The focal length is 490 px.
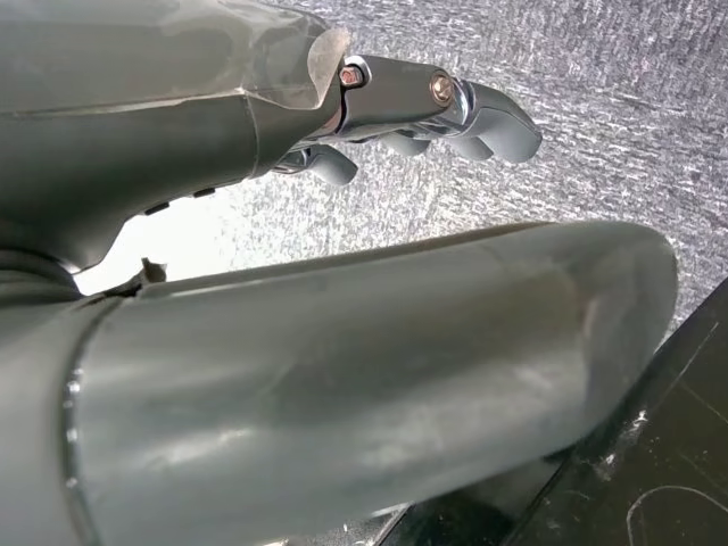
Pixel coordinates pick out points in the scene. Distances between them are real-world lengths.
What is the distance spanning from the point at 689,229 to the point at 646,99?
0.158 metres

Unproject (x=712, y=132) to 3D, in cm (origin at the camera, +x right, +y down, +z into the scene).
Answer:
(37.6, -15.2, 49.8)

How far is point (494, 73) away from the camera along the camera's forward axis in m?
0.673

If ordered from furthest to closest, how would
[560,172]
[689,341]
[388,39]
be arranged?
[388,39]
[560,172]
[689,341]

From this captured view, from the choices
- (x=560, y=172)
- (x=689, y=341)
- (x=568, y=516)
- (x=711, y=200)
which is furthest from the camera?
(x=560, y=172)

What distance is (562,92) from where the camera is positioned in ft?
2.001

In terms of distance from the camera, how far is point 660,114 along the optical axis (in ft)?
1.747

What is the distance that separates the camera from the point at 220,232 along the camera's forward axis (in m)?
1.249

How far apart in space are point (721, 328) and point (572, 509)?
0.208 feet

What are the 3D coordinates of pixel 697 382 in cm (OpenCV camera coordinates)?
(7.5, 2.5, 10.4)

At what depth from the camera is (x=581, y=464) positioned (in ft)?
0.314

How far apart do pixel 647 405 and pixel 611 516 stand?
1.07 inches

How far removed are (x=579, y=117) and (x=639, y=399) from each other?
58.3 cm

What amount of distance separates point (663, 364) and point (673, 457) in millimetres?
25

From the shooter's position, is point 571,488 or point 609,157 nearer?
point 571,488

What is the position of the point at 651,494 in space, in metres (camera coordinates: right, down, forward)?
(0.055, 0.042, 0.088)

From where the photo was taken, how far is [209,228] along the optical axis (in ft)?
4.202

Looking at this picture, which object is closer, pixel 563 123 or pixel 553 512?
pixel 553 512

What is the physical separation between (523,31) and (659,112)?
21.1 centimetres

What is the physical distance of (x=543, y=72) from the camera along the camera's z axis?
24.57 inches

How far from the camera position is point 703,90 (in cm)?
50.0

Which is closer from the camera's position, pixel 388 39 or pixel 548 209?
pixel 548 209

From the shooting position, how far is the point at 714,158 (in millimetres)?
500
